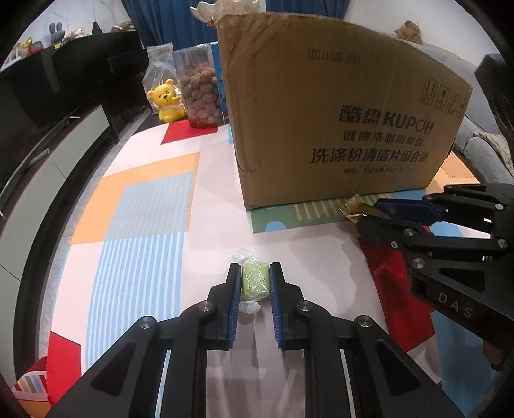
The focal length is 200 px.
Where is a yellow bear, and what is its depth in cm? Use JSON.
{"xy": [163, 95], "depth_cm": 29.1}
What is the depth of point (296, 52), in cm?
7.3
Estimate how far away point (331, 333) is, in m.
0.06
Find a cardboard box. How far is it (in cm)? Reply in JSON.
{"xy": [336, 108], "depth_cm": 10.1}
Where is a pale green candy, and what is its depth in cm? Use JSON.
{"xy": [256, 272], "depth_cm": 12.0}
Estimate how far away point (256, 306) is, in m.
0.12
